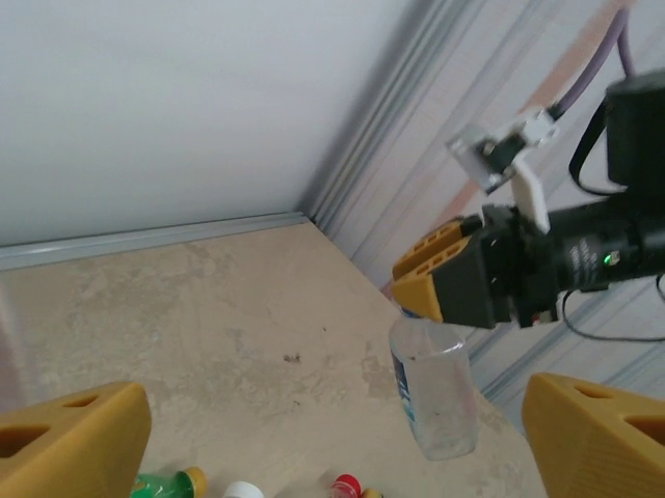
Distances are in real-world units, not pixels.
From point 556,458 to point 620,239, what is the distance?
0.219 metres

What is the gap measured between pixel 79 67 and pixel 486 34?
670mm

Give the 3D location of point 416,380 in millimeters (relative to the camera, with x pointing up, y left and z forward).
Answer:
(-102, -67, 307)

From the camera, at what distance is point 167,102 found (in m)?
0.594

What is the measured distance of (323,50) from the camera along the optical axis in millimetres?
733

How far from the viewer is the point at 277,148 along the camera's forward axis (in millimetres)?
838

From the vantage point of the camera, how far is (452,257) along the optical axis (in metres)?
0.259

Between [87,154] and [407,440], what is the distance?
0.619 metres

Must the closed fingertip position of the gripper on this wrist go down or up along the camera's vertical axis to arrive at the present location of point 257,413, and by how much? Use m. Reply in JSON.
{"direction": "down", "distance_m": 0.177}

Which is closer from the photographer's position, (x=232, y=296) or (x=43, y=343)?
(x=43, y=343)

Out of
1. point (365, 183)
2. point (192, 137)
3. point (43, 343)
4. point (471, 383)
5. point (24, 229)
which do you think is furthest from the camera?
point (365, 183)

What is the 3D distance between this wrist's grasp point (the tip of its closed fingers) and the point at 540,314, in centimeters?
20.6

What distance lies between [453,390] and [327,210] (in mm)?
723

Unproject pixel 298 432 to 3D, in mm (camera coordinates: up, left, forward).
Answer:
(-239, 38, 518)

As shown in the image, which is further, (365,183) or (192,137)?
(365,183)

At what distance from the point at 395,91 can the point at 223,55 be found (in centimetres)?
38.8

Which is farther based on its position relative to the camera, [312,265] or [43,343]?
[312,265]

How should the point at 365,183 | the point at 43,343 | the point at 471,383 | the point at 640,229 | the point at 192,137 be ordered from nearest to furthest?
the point at 640,229 < the point at 471,383 < the point at 43,343 < the point at 192,137 < the point at 365,183

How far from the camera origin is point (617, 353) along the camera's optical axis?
691 mm

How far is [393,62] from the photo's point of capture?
850 millimetres

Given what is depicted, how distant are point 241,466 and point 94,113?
18.93 inches

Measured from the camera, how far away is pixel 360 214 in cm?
95.5

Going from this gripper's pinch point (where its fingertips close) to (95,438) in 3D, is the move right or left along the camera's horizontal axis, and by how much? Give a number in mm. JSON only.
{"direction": "left", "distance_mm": 44}

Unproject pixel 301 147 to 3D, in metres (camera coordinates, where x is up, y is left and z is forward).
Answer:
(0.217, 0.058, 0.891)

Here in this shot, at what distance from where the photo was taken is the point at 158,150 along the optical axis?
2.109 feet

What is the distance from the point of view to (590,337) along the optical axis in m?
0.710

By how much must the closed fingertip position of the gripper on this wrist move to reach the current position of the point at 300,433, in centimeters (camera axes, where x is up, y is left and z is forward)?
(-20.6, 3.6, 42.4)
